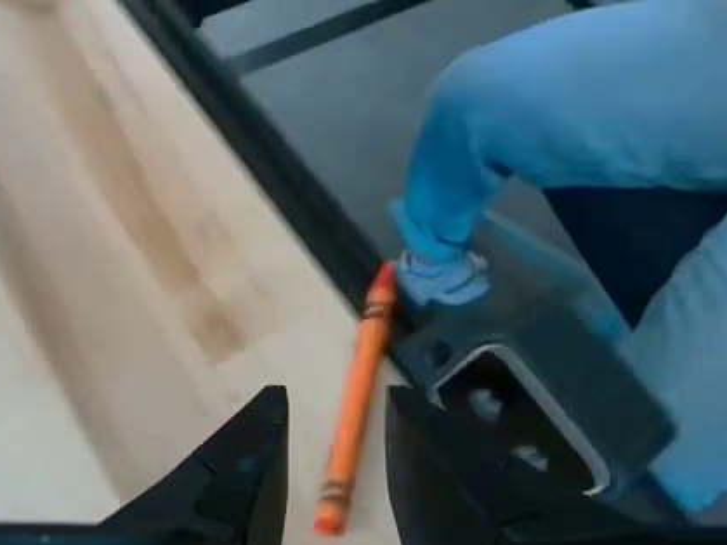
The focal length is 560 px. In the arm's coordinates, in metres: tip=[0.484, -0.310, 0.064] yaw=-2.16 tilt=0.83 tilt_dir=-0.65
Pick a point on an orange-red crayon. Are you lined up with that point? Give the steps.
Orange-red crayon: at (334, 502)
Spot straight below the gripper: (309, 484)
Offset right in the picture ≈ 0.007 m
Offset up in the picture ≈ -0.006 m
Picture right, in the arm's axes = (cos(yaw), sin(yaw)) = (cos(-2.16), sin(-2.16)) = (-0.556, -0.831)
Picture up, in the arm's axes = (-sin(yaw), cos(yaw)) = (0.831, -0.556)
Move = offset right × picture right + offset up × picture up = 0.007 × (-0.556, -0.831) + (-0.006) × (0.831, -0.556) = (-0.009, -0.002) m
Target = tip + move = (0.484, -0.310) + (-0.009, -0.002) = (0.475, -0.312) m
Length of the move = √((-0.009)² + (-0.002)²) = 0.009 m
Lined up (within 0.02 m)? 0.009 < 0.02, so yes
